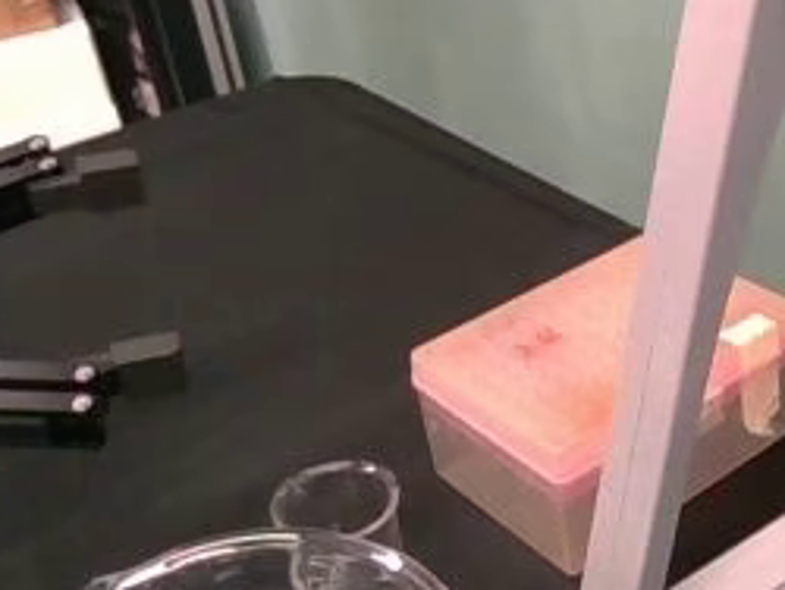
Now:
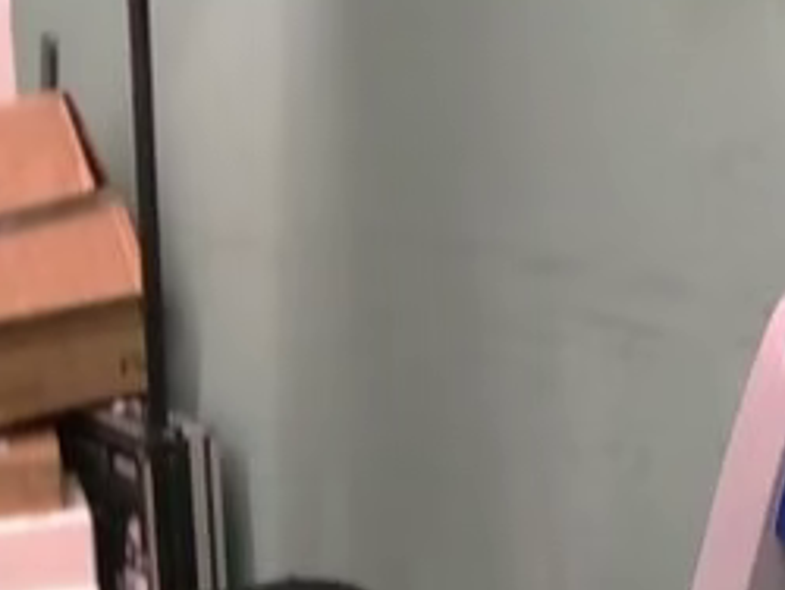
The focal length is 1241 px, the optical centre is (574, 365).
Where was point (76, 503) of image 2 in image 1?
[72, 17]
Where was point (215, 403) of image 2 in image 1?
out of view
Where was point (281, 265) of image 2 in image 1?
out of view
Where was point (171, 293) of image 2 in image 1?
out of view
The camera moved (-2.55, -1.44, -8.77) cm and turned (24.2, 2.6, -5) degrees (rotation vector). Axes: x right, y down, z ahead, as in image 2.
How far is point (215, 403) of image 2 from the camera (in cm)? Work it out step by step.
Match in image 1: out of view, so can't triangulate
Depth ≈ 177.5 cm
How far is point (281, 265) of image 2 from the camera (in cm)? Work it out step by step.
Match in image 1: out of view, so can't triangulate
Depth ≈ 154.3 cm
